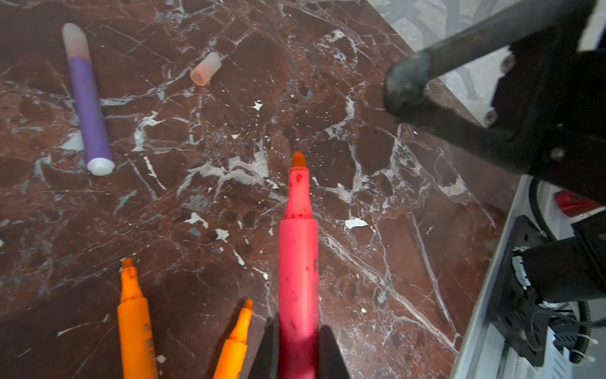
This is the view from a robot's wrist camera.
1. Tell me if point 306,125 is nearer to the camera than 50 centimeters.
yes
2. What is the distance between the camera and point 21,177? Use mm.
161 millimeters
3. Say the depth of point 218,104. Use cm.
25.4 centimeters
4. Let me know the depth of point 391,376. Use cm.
19.9 centimeters
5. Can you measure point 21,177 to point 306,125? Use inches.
9.4 inches
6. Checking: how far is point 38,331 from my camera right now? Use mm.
132 millimeters
